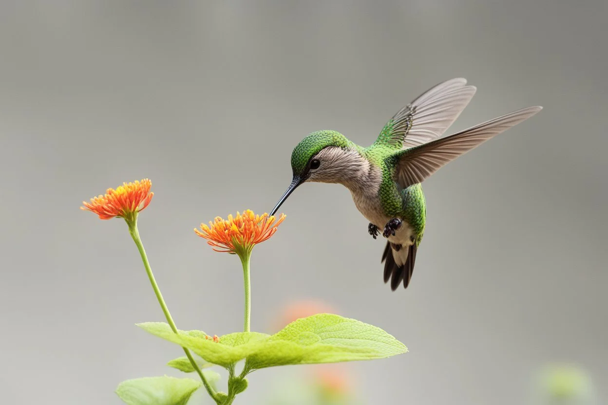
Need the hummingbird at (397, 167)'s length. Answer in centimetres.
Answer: Approximately 12.1 centimetres
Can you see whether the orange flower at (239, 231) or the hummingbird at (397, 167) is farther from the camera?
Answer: The hummingbird
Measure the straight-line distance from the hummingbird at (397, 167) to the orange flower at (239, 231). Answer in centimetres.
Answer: Approximately 9.7 centimetres
